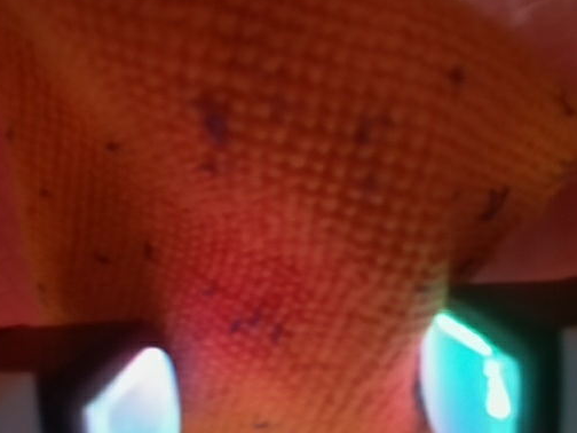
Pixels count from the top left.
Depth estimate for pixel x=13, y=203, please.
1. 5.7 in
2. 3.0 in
2.
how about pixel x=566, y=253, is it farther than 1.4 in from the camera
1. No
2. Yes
2.
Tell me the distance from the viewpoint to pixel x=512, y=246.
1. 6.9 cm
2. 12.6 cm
1.
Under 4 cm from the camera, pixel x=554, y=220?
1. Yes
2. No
2.
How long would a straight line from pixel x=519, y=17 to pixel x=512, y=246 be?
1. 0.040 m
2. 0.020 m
1.
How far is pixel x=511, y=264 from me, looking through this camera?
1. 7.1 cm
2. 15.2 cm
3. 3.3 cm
1.
